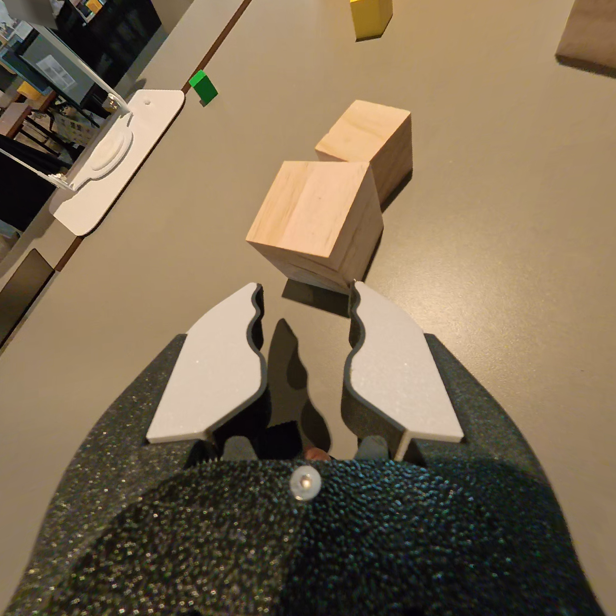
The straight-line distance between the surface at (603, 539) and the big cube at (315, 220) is 16.1 cm.
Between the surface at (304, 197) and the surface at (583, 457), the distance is 15.7 cm.
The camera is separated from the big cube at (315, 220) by 12.2 cm.
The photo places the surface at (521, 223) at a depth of 13.3 cm.
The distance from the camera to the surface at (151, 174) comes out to 30.0 cm.
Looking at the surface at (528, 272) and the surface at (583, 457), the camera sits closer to the surface at (583, 457).
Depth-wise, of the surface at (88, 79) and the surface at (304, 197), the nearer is the surface at (304, 197).
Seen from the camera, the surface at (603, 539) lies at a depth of 9.0 cm.
